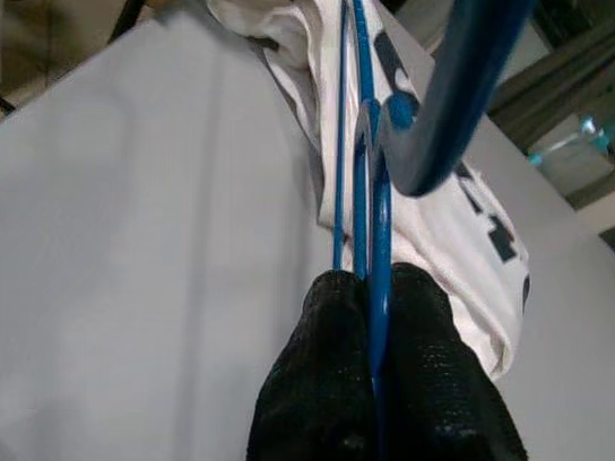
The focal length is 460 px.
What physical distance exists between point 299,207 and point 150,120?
0.095m

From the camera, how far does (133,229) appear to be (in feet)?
0.663

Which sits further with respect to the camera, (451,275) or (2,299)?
(451,275)

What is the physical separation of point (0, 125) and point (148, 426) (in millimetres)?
135

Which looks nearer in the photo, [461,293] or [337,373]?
[337,373]

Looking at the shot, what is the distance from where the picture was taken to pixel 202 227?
0.226 meters

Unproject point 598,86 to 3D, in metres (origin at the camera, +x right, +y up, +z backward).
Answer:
(0.766, 0.379, -1.161)

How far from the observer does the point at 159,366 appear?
17.8 centimetres

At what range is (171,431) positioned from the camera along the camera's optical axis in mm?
168

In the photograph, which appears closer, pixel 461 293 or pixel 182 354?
pixel 182 354

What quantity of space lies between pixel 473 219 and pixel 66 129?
243 millimetres

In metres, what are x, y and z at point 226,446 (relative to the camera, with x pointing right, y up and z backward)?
(-0.032, -0.085, -0.178)

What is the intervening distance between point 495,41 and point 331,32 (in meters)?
0.271

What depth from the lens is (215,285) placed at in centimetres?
21.3

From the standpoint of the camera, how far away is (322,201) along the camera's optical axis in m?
0.280

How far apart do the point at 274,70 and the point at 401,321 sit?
29.1 cm

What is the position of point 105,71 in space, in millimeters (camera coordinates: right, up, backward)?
(-103, 81, -239)

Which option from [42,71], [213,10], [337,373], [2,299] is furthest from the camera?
[42,71]

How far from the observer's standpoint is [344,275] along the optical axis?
83 millimetres

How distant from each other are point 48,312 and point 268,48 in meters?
0.247

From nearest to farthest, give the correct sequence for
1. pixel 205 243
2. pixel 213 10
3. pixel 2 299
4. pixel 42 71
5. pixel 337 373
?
pixel 337 373, pixel 2 299, pixel 205 243, pixel 213 10, pixel 42 71

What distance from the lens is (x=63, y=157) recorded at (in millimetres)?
200

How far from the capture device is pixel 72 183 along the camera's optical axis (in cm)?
19.6
